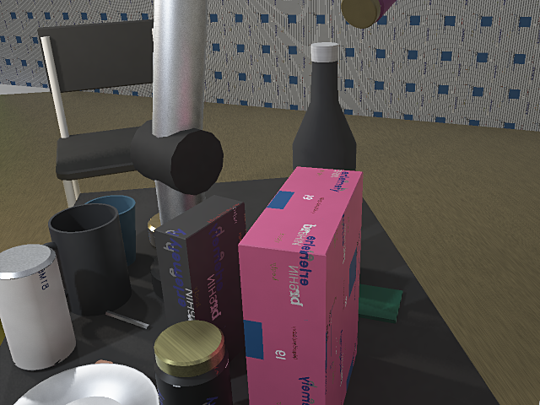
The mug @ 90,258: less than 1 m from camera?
yes
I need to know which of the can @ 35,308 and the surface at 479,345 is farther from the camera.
the surface at 479,345
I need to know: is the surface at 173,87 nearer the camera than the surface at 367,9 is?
yes
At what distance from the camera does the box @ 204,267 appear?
around 0.505 m
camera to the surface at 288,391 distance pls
around 0.424 m
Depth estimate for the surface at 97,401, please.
around 0.529 m
